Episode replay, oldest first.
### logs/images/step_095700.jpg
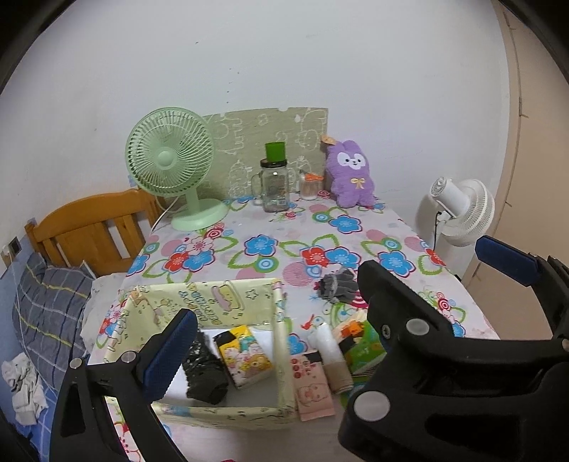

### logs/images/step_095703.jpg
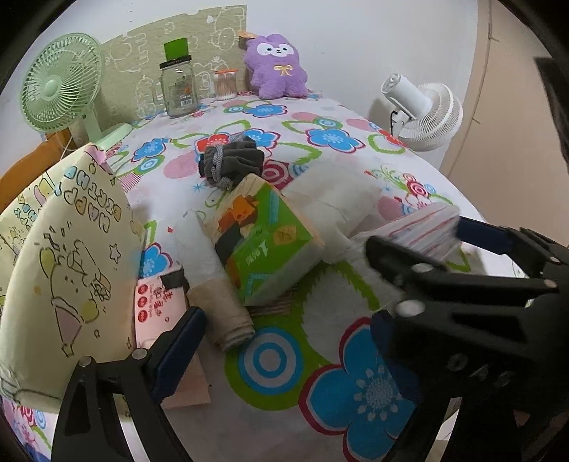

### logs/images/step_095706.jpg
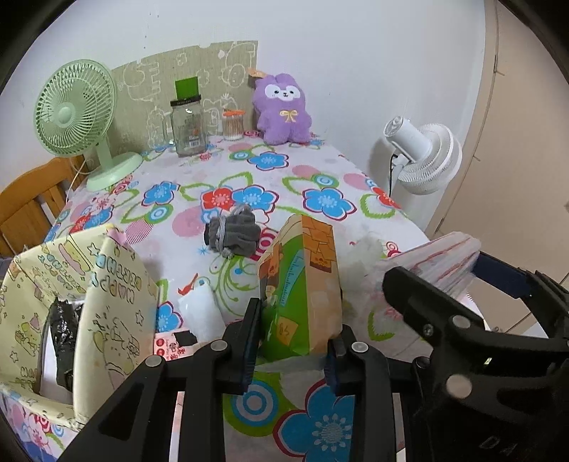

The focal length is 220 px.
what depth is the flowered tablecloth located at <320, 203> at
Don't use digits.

Thirty-two centimetres.

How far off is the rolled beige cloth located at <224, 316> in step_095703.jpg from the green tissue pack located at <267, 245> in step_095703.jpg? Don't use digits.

Five centimetres.

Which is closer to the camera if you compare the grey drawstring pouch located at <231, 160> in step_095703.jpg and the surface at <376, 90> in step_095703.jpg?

The grey drawstring pouch located at <231, 160> in step_095703.jpg.

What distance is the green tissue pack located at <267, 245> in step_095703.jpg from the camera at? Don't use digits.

Twelve centimetres.

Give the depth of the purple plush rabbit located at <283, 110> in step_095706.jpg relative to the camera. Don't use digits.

Forty-five centimetres.

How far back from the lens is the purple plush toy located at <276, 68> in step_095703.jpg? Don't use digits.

Thirty-seven centimetres.

